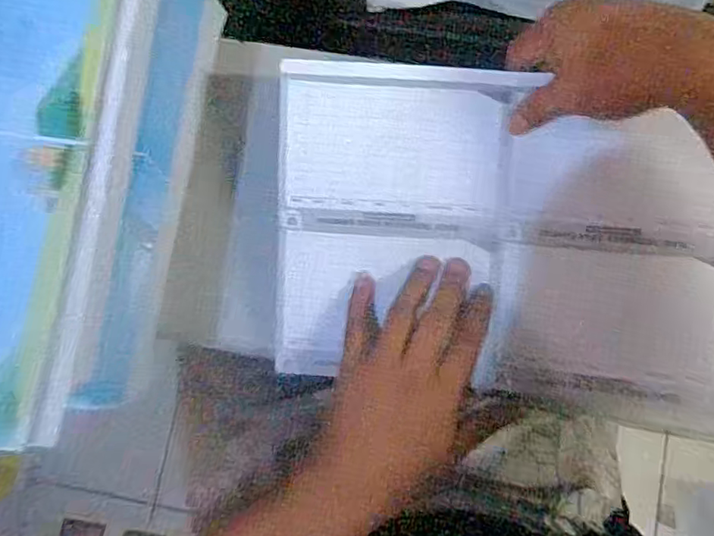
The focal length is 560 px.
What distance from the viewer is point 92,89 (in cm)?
30.3

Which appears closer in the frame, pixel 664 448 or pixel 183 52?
pixel 183 52

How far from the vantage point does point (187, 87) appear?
42.0cm

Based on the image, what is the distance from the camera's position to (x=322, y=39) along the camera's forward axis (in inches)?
21.36

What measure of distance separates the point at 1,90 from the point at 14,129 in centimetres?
2.3

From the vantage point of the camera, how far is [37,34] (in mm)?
307

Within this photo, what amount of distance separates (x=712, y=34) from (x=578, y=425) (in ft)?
1.070

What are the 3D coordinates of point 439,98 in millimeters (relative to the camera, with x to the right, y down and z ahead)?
(57, -115, 364)

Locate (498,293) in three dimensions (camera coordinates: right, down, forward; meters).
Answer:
(0.101, 0.017, 0.390)

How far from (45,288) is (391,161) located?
0.215 meters

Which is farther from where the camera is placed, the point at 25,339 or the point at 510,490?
the point at 510,490

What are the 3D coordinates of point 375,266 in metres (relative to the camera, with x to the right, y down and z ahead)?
(0.014, -0.002, 0.399)

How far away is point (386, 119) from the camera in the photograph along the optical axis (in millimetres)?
372

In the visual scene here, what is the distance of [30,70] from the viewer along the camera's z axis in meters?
0.306

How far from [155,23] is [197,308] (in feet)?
0.827

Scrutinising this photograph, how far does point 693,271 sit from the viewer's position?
0.355 m

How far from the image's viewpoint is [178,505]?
20.64 inches

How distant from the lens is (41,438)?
12.04 inches

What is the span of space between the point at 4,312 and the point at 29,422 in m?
0.056

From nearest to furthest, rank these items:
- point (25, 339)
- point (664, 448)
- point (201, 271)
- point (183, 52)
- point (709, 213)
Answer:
point (25, 339)
point (709, 213)
point (183, 52)
point (201, 271)
point (664, 448)

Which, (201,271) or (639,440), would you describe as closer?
(201,271)

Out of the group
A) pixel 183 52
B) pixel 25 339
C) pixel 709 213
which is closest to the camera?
pixel 25 339

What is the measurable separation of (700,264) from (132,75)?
1.235ft
